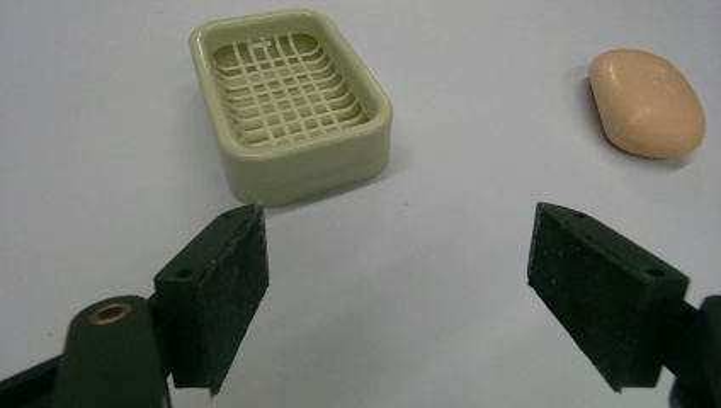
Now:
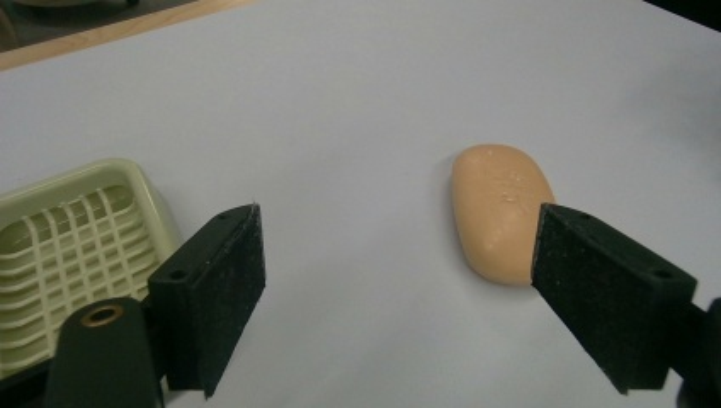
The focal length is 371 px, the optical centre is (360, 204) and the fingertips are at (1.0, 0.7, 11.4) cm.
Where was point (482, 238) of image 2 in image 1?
[627, 116]
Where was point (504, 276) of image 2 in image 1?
[650, 147]
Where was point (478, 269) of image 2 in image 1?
[621, 146]
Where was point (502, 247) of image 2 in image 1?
[649, 121]
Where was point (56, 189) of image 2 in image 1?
[257, 25]
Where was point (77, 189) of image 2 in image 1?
[273, 29]
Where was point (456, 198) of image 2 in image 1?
[597, 88]
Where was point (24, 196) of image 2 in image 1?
[230, 25]
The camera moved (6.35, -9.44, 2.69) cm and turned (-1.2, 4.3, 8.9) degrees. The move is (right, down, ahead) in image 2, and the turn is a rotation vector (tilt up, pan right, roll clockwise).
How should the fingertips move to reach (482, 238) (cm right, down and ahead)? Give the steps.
In image 1: (627, 116)
Lens distortion: small
Corrected for the turn = (627, 116) rotated by (1.2, -4.3, -8.9) degrees = (572, 76)
Shift in y = 76 - 238 = -162 px
Pixels from centre = 76 - 204 = -128 px
Depth = (focal length · move down - pixels from centre · move ahead) / shift = (371 · (-9.44) - (-128) · 2.69) / (-162) = (-3502.24 - (-344.32)) / (-162) = -3157.92 / (-162) = 19.5 cm
Right of the camera = (x - centre x) · depth / focal length = (482 - 360) · 19.5 / 371 = 6.4 cm
Down from the camera = (y - centre y) · depth / focal length = (238 - 204) · 19.5 / 371 = 1.8 cm
Offset = (right, down, depth) - fingertips = (6.4, 1.8, 19.5) - (1.0, 0.7, 11.4) = (5.4, 1.1, 8.1) cm
Between the fingers? no
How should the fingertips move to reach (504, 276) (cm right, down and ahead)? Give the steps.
In image 1: (650, 147)
Lens distortion: small
Corrected for the turn = (650, 147) rotated by (1.2, -4.3, -8.9) degrees = (597, 102)
Shift in y = 102 - 276 = -174 px
Pixels from centre = 102 - 204 = -102 px
Depth = (focal length · move down - pixels from centre · move ahead) / shift = (371 · (-9.44) - (-102) · 2.69) / (-174) = (-3502.24 - (-274.38)) / (-174) = -3227.86 / (-174) = 18.6 cm
Right of the camera = (x - centre x) · depth / focal length = (504 - 360) · 18.6 / 371 = 7.2 cm
Down from the camera = (y - centre y) · depth / focal length = (276 - 204) · 18.6 / 371 = 3.6 cm
Offset = (right, down, depth) - fingertips = (7.2, 3.6, 18.6) - (1.0, 0.7, 11.4) = (6.2, 2.9, 7.2) cm
Between the fingers? no
